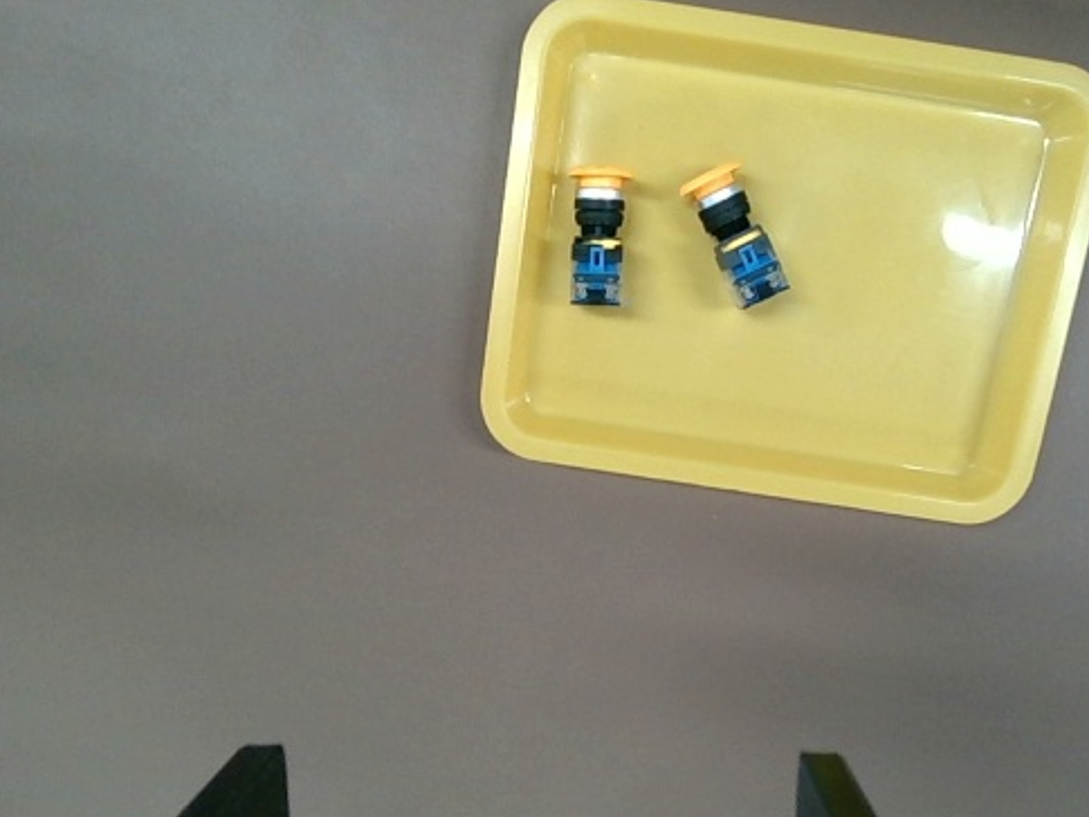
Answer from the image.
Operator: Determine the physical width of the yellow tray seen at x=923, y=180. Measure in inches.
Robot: Around 13.0 inches, I'd say.
